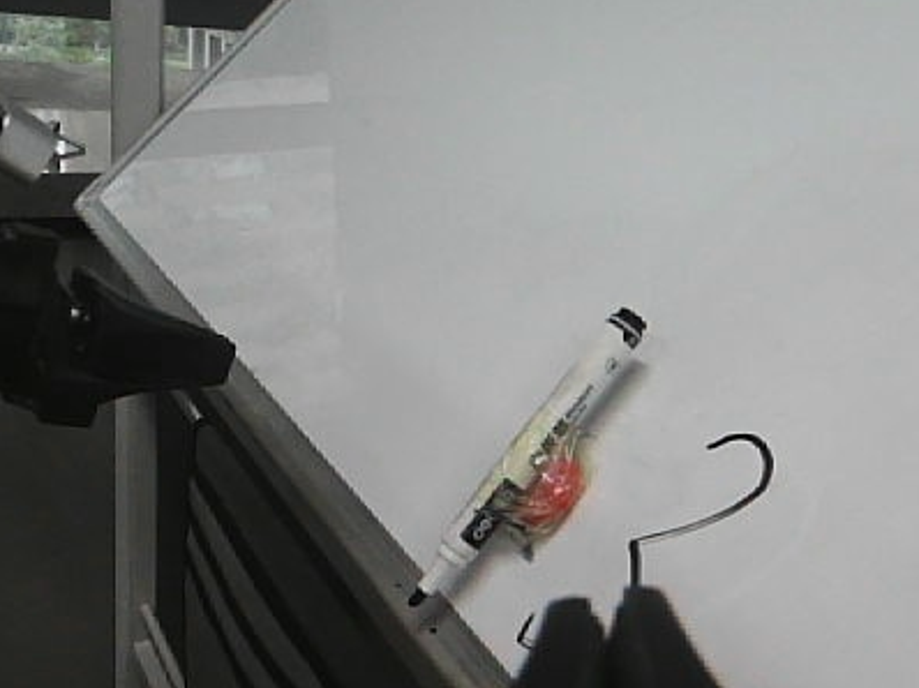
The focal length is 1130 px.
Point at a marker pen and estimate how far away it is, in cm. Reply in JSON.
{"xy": [596, 372], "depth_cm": 42.9}
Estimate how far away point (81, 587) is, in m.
1.073
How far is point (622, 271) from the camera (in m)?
0.490
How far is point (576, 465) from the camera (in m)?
0.432
